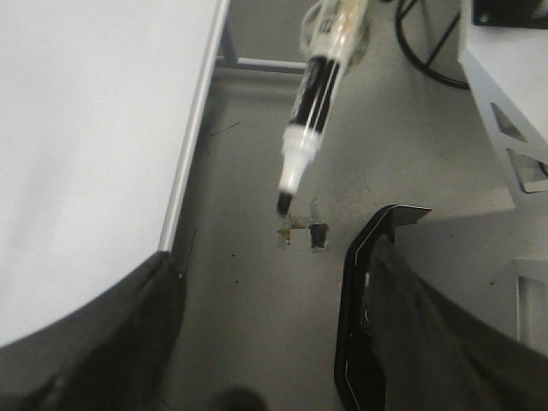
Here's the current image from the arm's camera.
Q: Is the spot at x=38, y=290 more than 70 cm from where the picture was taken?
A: no
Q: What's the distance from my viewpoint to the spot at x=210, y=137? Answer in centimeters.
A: 124.1 cm, roughly.
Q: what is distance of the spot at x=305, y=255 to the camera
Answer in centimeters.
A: Estimated at 113.2 cm.
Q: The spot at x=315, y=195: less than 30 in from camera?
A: no
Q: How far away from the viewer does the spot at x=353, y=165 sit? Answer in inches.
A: That's 47.1 in.
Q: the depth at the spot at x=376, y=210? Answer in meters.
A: Looks like 1.148 m.
